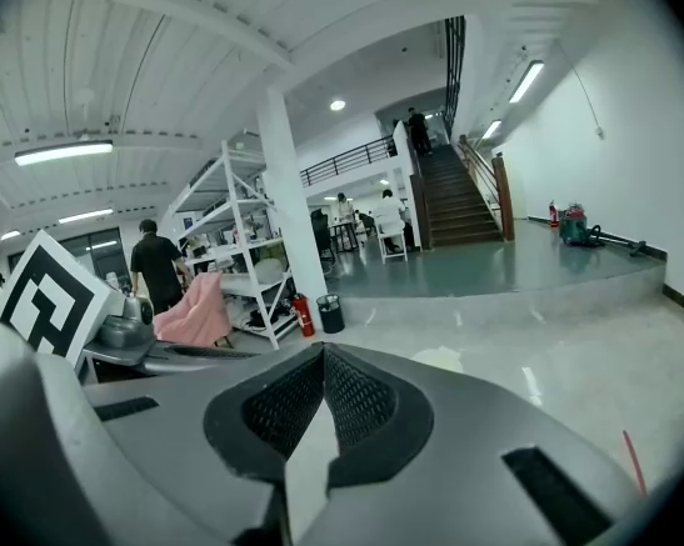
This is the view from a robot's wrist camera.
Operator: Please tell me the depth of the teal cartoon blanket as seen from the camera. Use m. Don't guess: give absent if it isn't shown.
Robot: absent
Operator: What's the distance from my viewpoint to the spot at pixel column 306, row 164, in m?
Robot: 7.47 m
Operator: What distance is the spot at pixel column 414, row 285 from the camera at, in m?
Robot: 1.81 m
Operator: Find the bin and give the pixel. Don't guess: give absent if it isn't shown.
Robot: column 330, row 315
